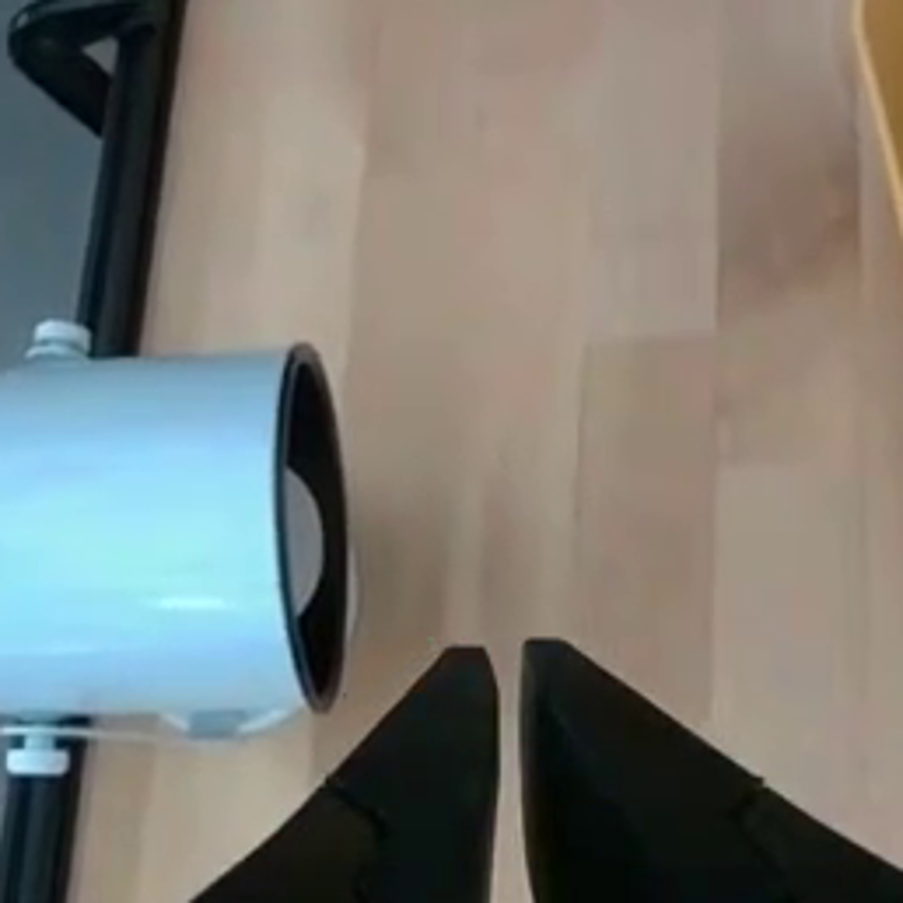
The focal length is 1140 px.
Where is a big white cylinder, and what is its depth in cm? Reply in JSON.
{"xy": [54, 547], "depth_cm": 28.8}
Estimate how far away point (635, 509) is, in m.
0.39
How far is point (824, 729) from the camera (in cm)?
34.9
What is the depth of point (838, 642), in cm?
35.4
